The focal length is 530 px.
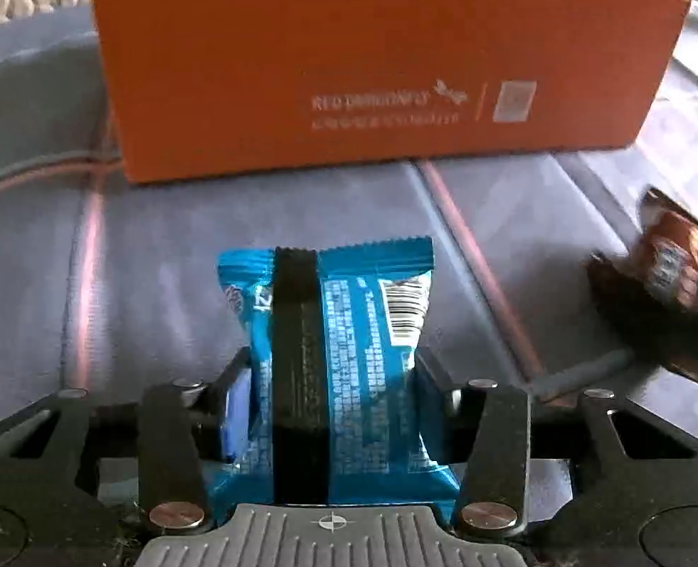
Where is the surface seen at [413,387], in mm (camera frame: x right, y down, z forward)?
(16, 27, 135)

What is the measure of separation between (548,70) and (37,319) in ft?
0.82

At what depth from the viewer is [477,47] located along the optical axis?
0.685 ft

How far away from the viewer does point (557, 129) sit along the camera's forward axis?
0.26m

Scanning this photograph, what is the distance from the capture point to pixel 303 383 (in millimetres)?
133

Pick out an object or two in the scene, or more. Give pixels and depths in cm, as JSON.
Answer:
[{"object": "blue snack packet", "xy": [364, 360], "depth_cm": 13.9}]

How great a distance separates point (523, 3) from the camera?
195 millimetres

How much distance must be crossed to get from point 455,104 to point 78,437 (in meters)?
0.21

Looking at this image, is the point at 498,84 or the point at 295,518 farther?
the point at 498,84

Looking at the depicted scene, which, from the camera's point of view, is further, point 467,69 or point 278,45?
point 467,69

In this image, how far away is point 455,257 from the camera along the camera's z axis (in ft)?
0.72

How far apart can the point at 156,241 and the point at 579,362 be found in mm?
176

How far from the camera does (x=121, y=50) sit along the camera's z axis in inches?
7.01

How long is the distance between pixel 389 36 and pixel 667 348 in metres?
0.16

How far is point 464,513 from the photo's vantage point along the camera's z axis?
0.07m

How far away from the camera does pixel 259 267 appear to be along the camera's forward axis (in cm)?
16.0

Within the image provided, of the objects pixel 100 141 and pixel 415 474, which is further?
pixel 100 141

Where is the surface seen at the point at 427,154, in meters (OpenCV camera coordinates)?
(0.038, -0.063, 0.252)
